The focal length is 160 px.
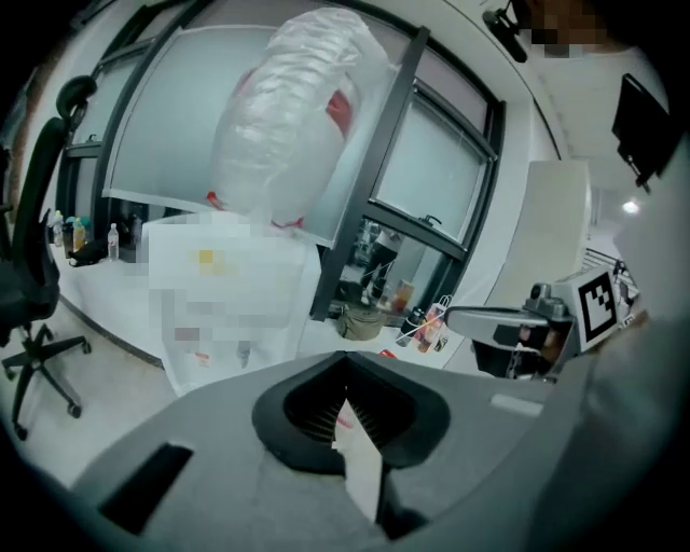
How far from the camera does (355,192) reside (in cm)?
73.6

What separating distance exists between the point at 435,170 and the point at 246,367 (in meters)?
1.282

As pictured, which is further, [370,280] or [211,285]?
[370,280]

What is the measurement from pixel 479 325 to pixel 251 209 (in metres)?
0.337

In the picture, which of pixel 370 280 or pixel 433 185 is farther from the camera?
pixel 370 280

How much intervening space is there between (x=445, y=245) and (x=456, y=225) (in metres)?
0.195

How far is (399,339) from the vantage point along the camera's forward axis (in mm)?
928

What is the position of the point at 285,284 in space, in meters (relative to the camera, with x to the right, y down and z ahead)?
(-0.086, 0.013, 0.224)

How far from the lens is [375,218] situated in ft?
2.690

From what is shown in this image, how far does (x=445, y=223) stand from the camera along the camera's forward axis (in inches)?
39.17

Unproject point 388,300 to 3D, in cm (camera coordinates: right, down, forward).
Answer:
(36.7, 21.6, 134.0)

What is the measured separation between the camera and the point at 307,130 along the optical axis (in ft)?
0.647

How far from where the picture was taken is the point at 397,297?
53.01 inches

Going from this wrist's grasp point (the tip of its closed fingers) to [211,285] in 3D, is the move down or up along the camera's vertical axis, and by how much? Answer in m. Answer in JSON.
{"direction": "up", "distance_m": 0.038}

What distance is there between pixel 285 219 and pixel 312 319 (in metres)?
0.714

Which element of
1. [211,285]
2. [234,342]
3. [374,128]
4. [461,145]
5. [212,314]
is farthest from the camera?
[461,145]

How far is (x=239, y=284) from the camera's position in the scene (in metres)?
0.207

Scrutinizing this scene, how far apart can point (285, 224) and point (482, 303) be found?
3.943ft

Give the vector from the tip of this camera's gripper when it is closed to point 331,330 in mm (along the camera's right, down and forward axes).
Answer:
(-84, 257, 764)

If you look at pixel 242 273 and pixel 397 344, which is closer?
pixel 242 273

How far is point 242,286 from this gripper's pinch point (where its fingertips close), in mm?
187

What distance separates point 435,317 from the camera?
38.33 inches

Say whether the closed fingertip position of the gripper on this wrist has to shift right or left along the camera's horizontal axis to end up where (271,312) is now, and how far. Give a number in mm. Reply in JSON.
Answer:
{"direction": "left", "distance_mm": 122}

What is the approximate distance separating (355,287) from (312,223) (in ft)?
1.902

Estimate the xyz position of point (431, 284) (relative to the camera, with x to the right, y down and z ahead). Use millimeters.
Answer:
(737, 79, 1288)

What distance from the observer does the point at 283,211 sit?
272 mm

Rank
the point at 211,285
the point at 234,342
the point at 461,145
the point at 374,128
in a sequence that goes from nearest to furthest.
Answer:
the point at 211,285 < the point at 234,342 < the point at 374,128 < the point at 461,145
